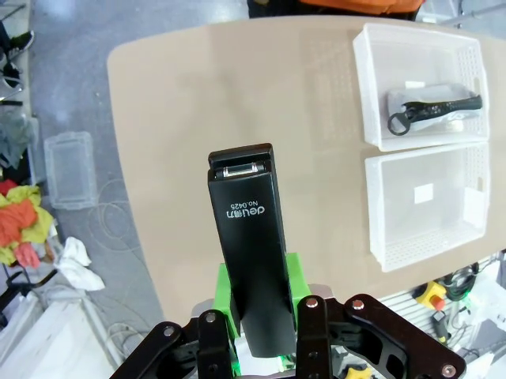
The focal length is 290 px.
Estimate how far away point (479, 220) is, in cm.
50.0
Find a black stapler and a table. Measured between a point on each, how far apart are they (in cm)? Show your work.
Black stapler: at (249, 245), depth ~ 11.9 cm
Table: at (236, 88), depth ~ 45.7 cm
Offset across the image ~ 20.0 cm
Depth offset = 45.7 - 11.9 = 33.8 cm
Distance = sqrt(offset across the image**2 + depth offset**2) = sqrt(20.0**2 + 33.8**2) = 39.3 cm
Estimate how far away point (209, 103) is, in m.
0.459
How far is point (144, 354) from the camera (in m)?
0.086
